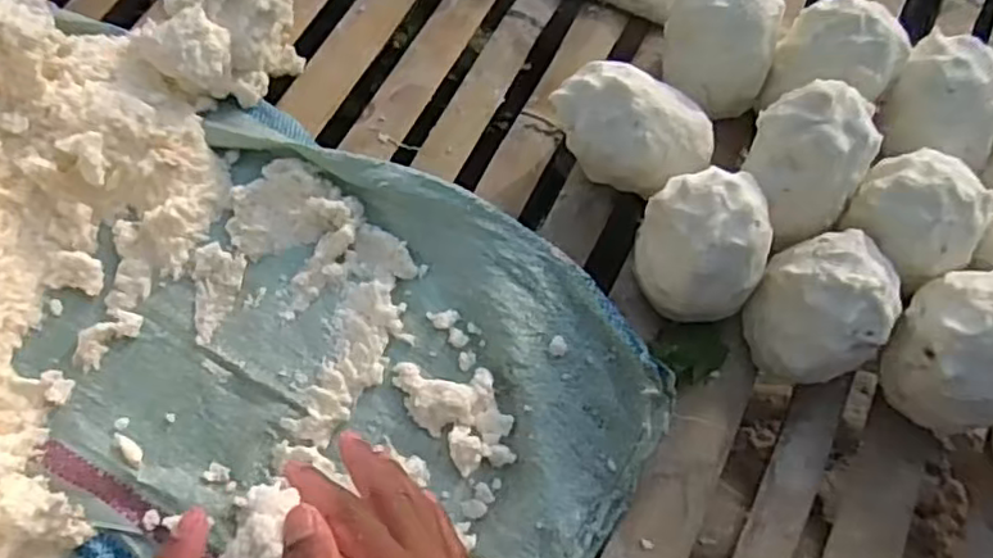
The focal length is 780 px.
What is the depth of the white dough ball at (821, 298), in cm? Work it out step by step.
Opposite edges: (742, 308), (902, 308)
Actual size ~ 10.3 cm
Apparent size = 902 - 742 = 160 px
Depth = focal length * actual size / apparent size = 780 * 10.3 / 160 = 50.2 cm
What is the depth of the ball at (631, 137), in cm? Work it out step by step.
Opposite edges: (592, 61), (659, 190)
Actual size ~ 10.7 cm
Apparent size = sqrt((659 - 592)**2 + (190 - 61)**2) = 145 px
Depth = focal length * actual size / apparent size = 780 * 10.7 / 145 = 57.6 cm
